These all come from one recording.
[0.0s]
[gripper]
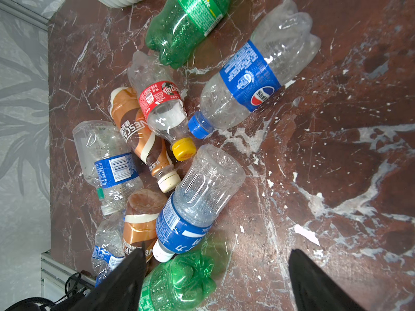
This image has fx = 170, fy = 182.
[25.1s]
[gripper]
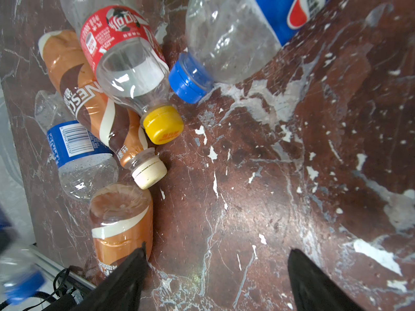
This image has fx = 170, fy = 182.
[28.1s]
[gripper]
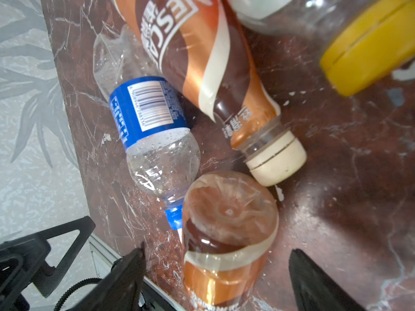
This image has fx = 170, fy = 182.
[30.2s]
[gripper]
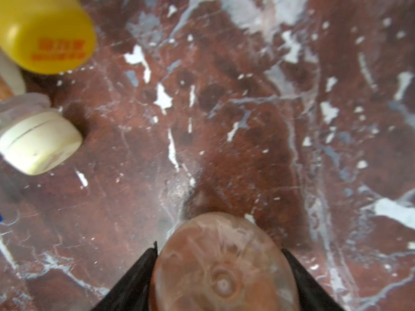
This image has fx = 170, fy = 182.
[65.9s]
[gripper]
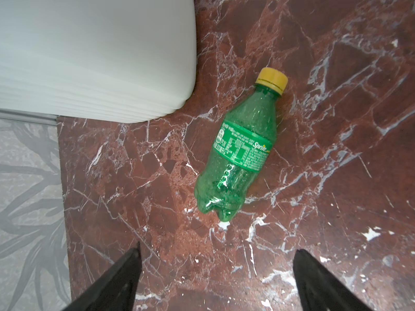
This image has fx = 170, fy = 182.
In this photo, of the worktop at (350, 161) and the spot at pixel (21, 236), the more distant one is the spot at pixel (21, 236).
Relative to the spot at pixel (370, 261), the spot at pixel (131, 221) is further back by 20.4 centimeters.
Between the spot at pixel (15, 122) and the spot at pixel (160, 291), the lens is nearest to the spot at pixel (160, 291).
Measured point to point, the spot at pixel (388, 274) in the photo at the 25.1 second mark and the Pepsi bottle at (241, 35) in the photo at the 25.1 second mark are 16.4 centimeters apart.
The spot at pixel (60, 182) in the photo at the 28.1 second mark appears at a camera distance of 50.6 centimeters.
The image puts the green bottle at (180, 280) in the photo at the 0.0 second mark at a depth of 20.1 centimeters.
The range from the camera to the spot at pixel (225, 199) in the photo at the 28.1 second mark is 10.2 centimeters.
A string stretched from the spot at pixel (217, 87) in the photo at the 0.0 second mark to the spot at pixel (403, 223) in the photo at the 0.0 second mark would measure 20.6 centimeters.
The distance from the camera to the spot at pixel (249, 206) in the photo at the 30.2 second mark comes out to 10.2 centimeters.
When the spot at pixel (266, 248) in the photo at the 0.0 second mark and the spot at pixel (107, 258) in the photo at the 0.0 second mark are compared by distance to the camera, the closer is the spot at pixel (266, 248) in the photo at the 0.0 second mark.
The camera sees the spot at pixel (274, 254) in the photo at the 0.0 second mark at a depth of 20.1 centimeters.
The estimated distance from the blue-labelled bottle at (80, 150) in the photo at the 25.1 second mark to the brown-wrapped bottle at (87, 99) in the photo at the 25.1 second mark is 6.6 centimeters.
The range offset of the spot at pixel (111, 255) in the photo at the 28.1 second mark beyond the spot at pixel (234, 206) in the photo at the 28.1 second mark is 32.6 centimeters.
